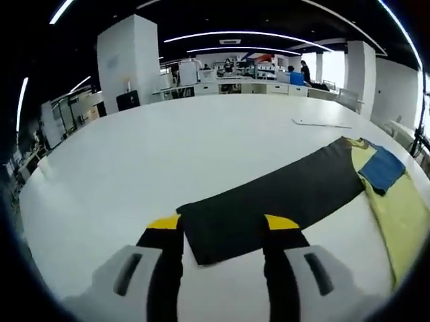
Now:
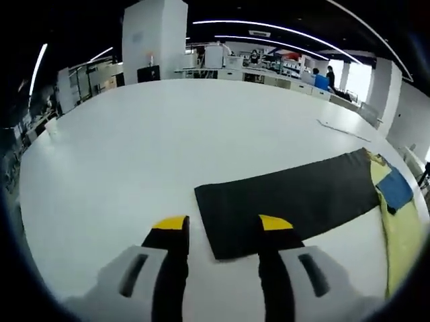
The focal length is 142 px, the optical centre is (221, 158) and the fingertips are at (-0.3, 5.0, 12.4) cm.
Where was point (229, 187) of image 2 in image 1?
[209, 203]
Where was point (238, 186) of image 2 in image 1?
[217, 200]
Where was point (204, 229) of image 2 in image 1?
[189, 247]
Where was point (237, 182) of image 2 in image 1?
[216, 197]
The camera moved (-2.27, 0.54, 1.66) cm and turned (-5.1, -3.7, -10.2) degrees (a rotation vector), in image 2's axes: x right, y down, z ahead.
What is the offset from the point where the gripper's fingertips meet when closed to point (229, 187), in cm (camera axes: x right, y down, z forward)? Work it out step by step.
In image 1: (209, 203)
Lens distortion: small
Without the rotation = (209, 203) rotated by (5.1, 3.7, 10.2) degrees = (212, 187)
Disparity in x = 212 - 229 = -17 px
Pixels from centre = 212 - 221 = -9 px
Depth = (focal length * move right - pixels from centre * move ahead) / disparity = (142 * (-2.27) - (-9) * 1.66) / (-17) = (-322.34 - (-14.94)) / (-17) = -307.4 / (-17) = 18.1 cm
Right of the camera = (x - centre x) * depth / focal length = (229 - 221) * 18.1 / 142 = 1.0 cm
Down from the camera = (y - centre y) * depth / focal length = (187 - 158) * 18.1 / 142 = 3.7 cm
From the fingertips = (right, down, depth) - fingertips = (1.0, 3.7, 18.1) - (-0.3, 5.0, 12.4) = (1.3, -1.3, 5.7) cm
Between the fingers? no
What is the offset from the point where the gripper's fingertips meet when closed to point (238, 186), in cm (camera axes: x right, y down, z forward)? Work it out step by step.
In image 1: (217, 200)
Lens distortion: small
Without the rotation = (217, 200) rotated by (5.1, 3.7, 10.2) degrees = (220, 186)
Disparity in x = 220 - 238 = -18 px
Pixels from centre = 220 - 221 = -1 px
Depth = (focal length * move right - pixels from centre * move ahead) / disparity = (142 * (-2.27) - (-1) * 1.66) / (-18) = (-322.34 - (-1.66)) / (-18) = -320.68 / (-18) = 17.8 cm
Right of the camera = (x - centre x) * depth / focal length = (238 - 221) * 17.8 / 142 = 2.1 cm
Down from the camera = (y - centre y) * depth / focal length = (186 - 158) * 17.8 / 142 = 3.5 cm
From the fingertips = (right, down, depth) - fingertips = (2.1, 3.5, 17.8) - (-0.3, 5.0, 12.4) = (2.4, -1.5, 5.4) cm
Between the fingers? no
